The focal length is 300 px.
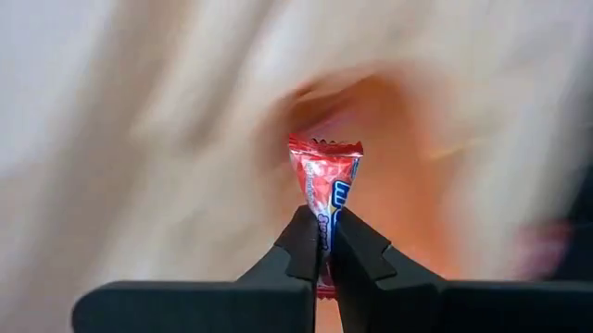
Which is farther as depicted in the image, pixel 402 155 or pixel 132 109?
pixel 402 155

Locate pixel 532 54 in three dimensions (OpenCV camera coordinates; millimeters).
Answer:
(229, -113, 290)

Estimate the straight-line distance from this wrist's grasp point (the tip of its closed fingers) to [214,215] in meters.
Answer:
0.12

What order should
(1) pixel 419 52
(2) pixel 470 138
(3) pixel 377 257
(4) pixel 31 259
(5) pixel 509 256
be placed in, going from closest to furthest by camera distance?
(3) pixel 377 257 < (4) pixel 31 259 < (1) pixel 419 52 < (2) pixel 470 138 < (5) pixel 509 256

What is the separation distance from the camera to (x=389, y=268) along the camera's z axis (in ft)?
0.21

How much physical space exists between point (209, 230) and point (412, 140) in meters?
0.18

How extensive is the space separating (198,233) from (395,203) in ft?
0.51

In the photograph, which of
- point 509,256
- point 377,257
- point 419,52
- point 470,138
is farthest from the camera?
point 509,256

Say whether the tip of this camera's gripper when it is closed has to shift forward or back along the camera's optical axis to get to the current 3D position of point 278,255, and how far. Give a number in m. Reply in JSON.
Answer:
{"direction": "back", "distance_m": 0.042}

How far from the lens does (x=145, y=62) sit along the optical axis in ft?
0.61

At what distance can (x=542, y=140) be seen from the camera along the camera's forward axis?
302 mm

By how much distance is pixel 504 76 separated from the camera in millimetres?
281

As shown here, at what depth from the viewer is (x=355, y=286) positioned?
0.07m

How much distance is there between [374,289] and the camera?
2.29 inches

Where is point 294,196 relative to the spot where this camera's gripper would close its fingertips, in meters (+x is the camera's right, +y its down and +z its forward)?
(-0.013, 0.001, 0.114)

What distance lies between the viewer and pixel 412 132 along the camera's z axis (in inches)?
9.94

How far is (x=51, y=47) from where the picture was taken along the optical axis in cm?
17.1

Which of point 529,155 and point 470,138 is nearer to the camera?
point 470,138

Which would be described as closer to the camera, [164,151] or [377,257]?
[377,257]

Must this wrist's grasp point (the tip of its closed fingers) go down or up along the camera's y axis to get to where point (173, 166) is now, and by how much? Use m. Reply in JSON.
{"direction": "up", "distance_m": 0.021}

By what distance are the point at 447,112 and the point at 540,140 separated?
0.12m

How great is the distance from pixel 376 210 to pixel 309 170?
163mm

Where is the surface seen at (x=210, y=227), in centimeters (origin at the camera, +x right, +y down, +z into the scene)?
(-6.0, 4.0, 20.5)

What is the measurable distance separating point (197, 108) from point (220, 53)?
40mm

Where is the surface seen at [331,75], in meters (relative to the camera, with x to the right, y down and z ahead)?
(0.025, -0.071, 0.227)

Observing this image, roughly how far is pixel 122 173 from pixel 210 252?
0.08m

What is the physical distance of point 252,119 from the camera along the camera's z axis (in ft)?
0.69
